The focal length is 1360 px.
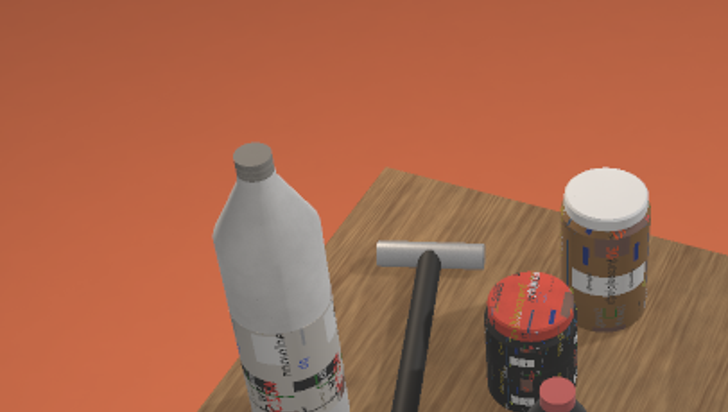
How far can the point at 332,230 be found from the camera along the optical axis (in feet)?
8.332

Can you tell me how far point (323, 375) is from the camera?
1192 millimetres

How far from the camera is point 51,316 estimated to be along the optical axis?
243.6 cm

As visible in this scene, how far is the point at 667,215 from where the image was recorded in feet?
8.142

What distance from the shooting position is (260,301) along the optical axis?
3.667 feet

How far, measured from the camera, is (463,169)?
2640mm

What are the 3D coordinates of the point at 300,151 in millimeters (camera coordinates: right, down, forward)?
(-125, -108, 2729)

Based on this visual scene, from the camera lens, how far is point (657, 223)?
2470 mm

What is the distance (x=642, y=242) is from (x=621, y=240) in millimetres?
31

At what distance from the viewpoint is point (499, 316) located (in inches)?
46.84

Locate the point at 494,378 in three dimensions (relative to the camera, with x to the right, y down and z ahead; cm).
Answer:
(11.9, 15.9, 123.8)

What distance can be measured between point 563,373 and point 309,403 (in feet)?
0.753

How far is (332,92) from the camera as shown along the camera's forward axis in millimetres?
2872

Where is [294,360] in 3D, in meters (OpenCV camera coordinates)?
(-0.058, 0.132, 1.164)
